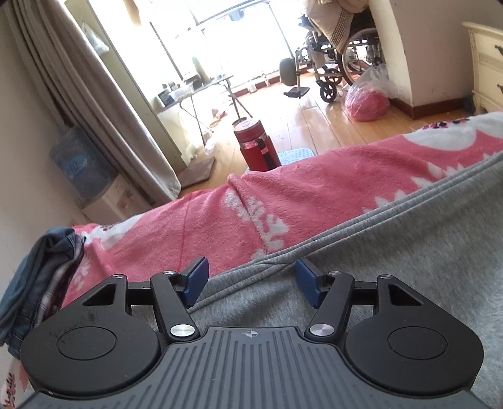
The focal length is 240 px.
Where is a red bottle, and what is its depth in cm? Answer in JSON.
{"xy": [259, 154], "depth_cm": 52.8}
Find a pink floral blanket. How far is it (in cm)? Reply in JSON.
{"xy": [257, 215], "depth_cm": 21.4}
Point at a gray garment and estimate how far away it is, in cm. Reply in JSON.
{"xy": [439, 239], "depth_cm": 11.7}
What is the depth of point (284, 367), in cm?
4.6
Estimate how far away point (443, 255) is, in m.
0.11
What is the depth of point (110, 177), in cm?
114.5
